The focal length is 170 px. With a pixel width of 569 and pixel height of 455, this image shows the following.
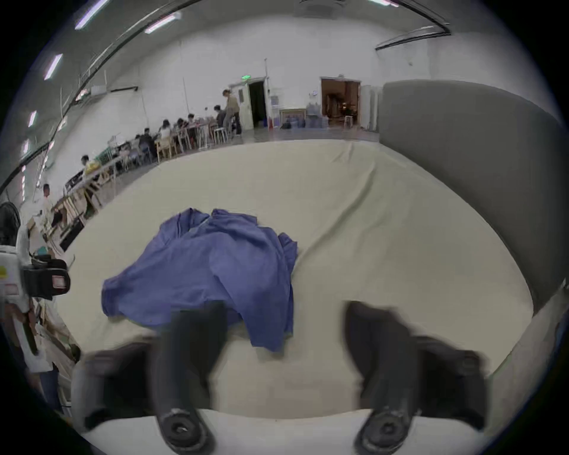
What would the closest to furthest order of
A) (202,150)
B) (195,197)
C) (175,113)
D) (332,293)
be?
1. (332,293)
2. (195,197)
3. (202,150)
4. (175,113)

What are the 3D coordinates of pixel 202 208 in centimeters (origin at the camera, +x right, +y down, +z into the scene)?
(-25.9, -6.0, 48.9)

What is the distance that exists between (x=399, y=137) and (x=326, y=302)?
3.715ft

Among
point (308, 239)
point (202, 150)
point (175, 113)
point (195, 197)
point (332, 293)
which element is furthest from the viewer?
point (175, 113)

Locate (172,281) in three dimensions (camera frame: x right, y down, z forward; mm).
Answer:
(-209, 99, 258)

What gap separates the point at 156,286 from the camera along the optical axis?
25.1 cm

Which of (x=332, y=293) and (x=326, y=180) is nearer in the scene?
(x=332, y=293)

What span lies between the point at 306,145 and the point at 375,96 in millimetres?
6124

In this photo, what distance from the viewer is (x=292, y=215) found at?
42.4 centimetres

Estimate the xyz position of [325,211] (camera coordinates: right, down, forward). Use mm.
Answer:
(105, -41, 424)

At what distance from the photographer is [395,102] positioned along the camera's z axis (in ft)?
2.44

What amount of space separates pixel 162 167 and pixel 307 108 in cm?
610.3

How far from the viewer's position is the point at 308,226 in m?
0.38

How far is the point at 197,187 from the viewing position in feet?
2.09

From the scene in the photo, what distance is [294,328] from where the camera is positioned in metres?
0.21

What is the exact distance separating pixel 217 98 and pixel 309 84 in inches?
144.59

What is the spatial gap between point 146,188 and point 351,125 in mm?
7950

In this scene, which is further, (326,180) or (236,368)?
(326,180)

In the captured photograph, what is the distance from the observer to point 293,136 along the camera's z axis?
4.39 meters

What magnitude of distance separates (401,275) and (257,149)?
41.84 inches

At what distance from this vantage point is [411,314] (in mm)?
194

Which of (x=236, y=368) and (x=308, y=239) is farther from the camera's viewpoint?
(x=308, y=239)

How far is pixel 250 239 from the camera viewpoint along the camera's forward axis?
0.29 meters
